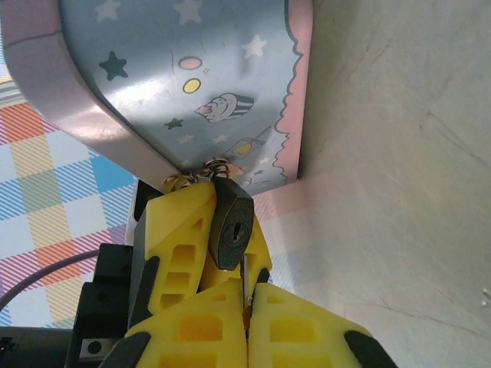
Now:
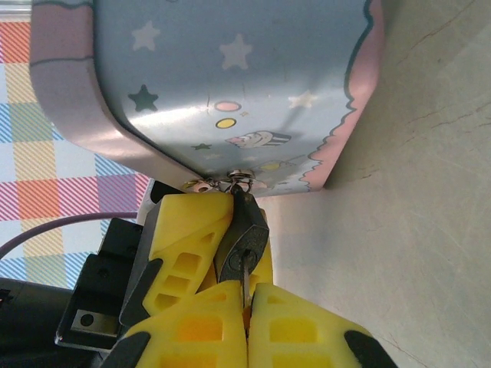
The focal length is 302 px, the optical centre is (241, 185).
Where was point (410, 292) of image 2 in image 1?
[379, 245]
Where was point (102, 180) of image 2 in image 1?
[113, 230]
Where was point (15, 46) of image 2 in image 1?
[17, 125]
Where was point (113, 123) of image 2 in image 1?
moved
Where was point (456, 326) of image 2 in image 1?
[416, 260]
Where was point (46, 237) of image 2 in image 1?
[70, 298]
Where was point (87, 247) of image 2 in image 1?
hidden
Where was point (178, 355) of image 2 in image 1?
on the gripper
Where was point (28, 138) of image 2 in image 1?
[40, 206]
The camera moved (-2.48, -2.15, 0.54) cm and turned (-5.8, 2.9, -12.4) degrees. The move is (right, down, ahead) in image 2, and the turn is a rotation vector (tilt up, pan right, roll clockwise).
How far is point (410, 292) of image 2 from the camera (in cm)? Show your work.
Match in image 1: (379, 245)
Lens distortion: small
Corrected for the turn = (379, 245) rotated by (5.8, -2.9, 12.4) degrees = (347, 238)
Shift in x = 347 - 410 = -63 px
Pixels from centre = 347 - 241 = 106 px
Depth = (focal length · move right - pixels from centre · move ahead) / shift = (302 · (-2.48) - 106 · 0.54) / (-63) = (-748.96 - 57.24) / (-63) = -806.2 / (-63) = 12.8 cm
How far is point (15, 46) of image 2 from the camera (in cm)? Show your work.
Match in image 1: (17, 125)
Lens distortion: small
Corrected for the turn = (17, 125) rotated by (5.8, -2.9, 12.4) degrees = (7, 37)
Shift in y = 37 - 46 = -9 px, too small to triangulate
Depth ≈ 65.8 cm
